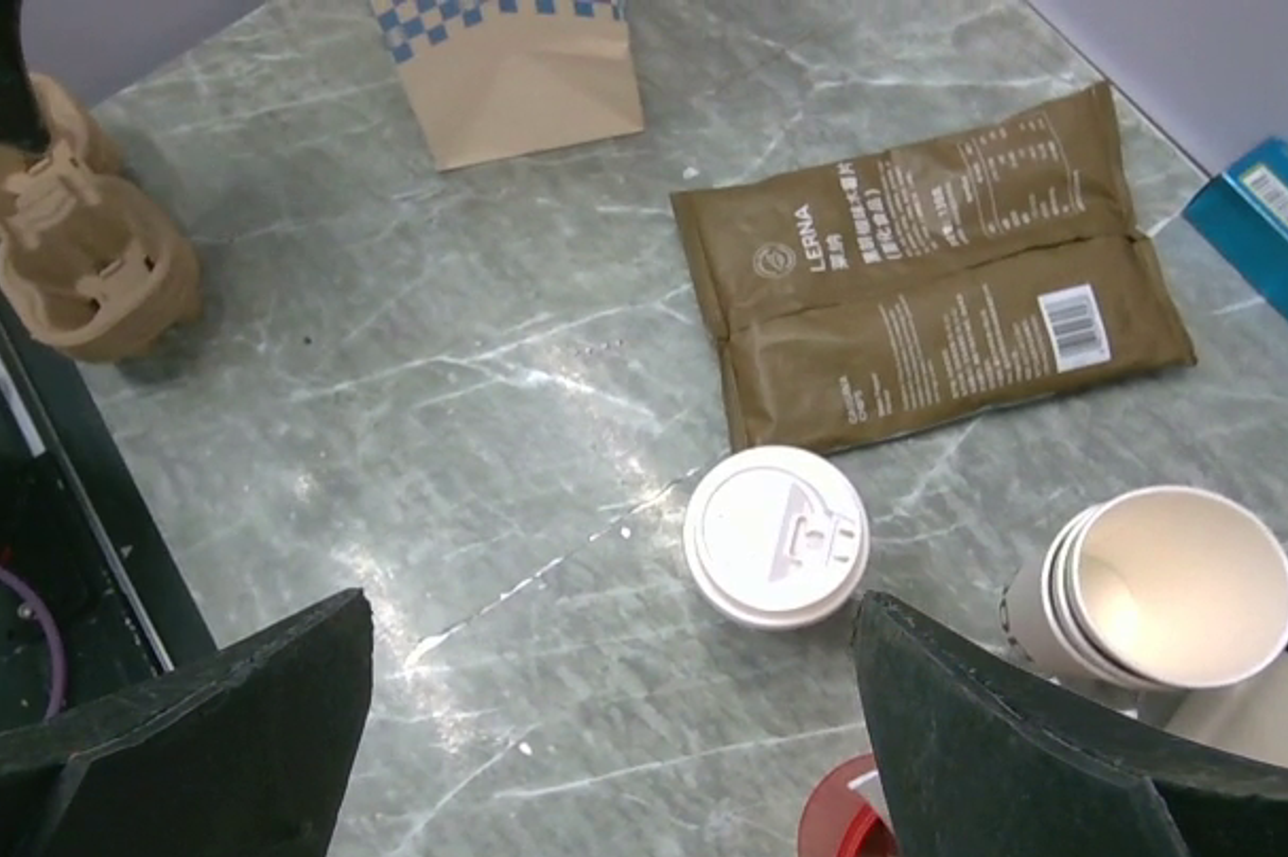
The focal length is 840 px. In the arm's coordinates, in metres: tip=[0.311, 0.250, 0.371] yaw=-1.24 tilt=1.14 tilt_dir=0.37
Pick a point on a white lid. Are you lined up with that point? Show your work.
White lid: pixel (777, 520)
Going straight down, the gripper lands at: (689, 695)
Gap right in the image ≈ 0.046 m
Gap up in the image ≈ 0.076 m
Image right, in the arm's axes = (cos(yaw), sin(yaw)) = (cos(-1.24), sin(-1.24)) = (0.325, -0.946)
Image up, in the arm's axes = (-sin(yaw), cos(yaw)) = (0.946, 0.325)
Move = gap right × image right + gap up × image up = 0.046 × (0.325, -0.946) + 0.076 × (0.946, 0.325) = (0.087, -0.019) m
Goal = tip + move = (0.311, 0.250) + (0.087, -0.019) = (0.398, 0.231) m
Length of the move = √(0.087² + (-0.019)²) = 0.089 m
Lined up (within 0.02 m)? 0.089 ≥ 0.02, so no
